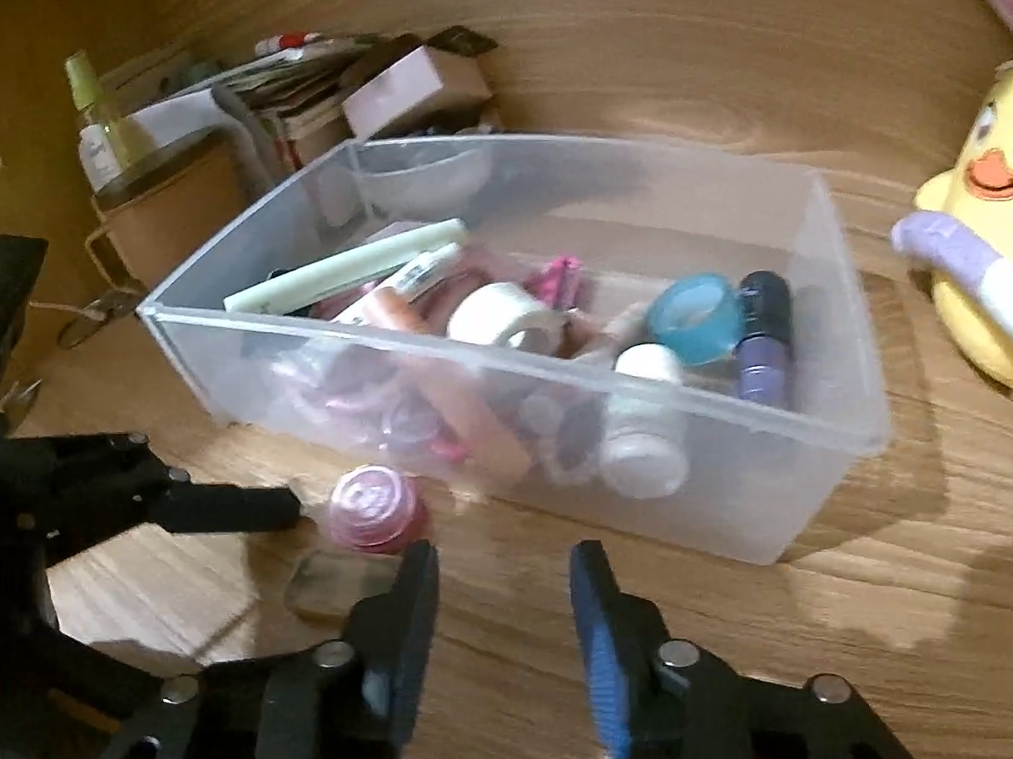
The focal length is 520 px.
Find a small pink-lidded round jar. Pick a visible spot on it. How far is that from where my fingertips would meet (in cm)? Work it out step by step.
Where the fingertips would meet: at (504, 572), depth ≈ 12.9 cm
Small pink-lidded round jar: at (377, 511), depth ≈ 17.0 cm
Ahead = object depth - fingertip depth = 17.0 - 12.9 = 4.1 cm
Right of the fingertips ≈ -4.3 cm
Down from the fingertips ≈ -0.9 cm
Straight-line distance = √(ahead² + right² + down²) = √(4.1² + (-4.3)² + (-0.9)²) = 6.0 cm
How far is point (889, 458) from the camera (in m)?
0.166
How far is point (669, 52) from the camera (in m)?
0.243
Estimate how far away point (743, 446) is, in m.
0.111
